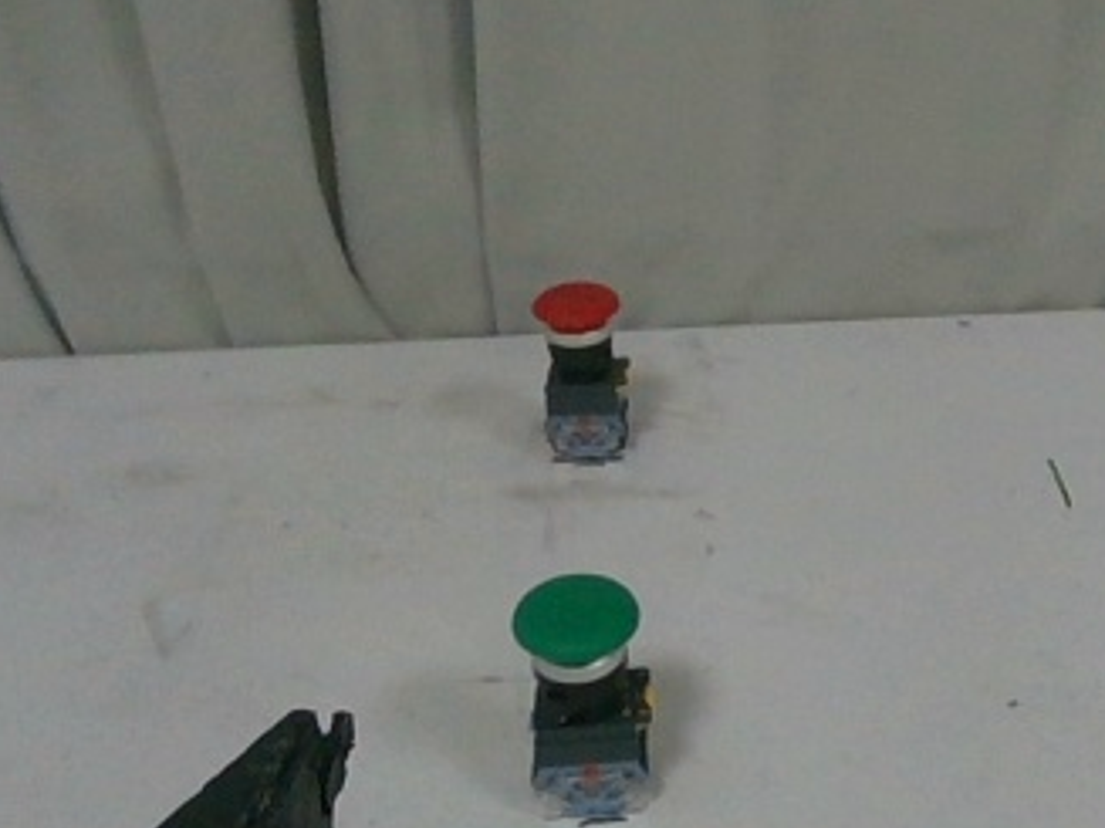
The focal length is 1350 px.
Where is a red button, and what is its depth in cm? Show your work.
Location: (579, 305)
Endpoints: (539, 320), (616, 294)
Size in pixels = √((616 - 539)² + (320 - 294)²) = 81 px
Actual size ≈ 3.5 cm
Depth = focal length × actual size / size in pixels = 1350 × 3.5 / 81 = 58.3 cm
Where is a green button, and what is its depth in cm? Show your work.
Location: (572, 620)
Endpoints: (515, 620), (636, 620)
Size in pixels = 636 - 515 = 121 px
Actual size ≈ 3.7 cm
Depth = focal length × actual size / size in pixels = 1350 × 3.7 / 121 = 41.3 cm
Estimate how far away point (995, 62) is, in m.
0.635
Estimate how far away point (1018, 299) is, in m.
0.719
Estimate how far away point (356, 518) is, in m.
0.584
